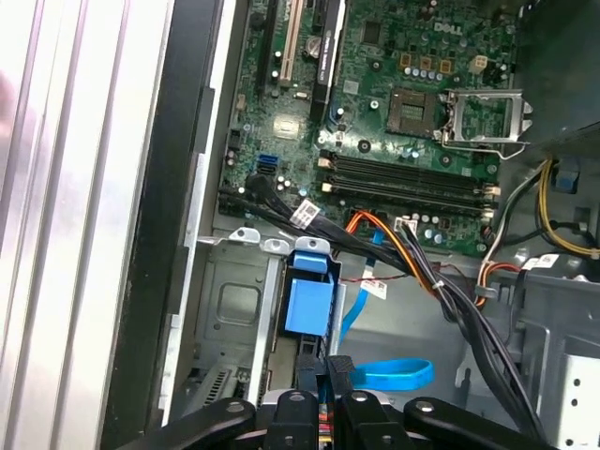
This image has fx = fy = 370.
Prompt: Is the separation between the disk at pixel (309,306) and the camera under 30 cm?
1) Yes
2) No
Response: 1

Prompt: depth of the spot at (566,168)
1) 49 cm
2) 71 cm
3) 34 cm
Response: 3

Prompt: Which one is less deep in the scene, the spot at (182,105) or the spot at (304,157)?
1) the spot at (304,157)
2) the spot at (182,105)
Response: 2

Prompt: 20 cm: is the spot at (478,52) farther than that from the camera?
1) Yes
2) No
Response: 1

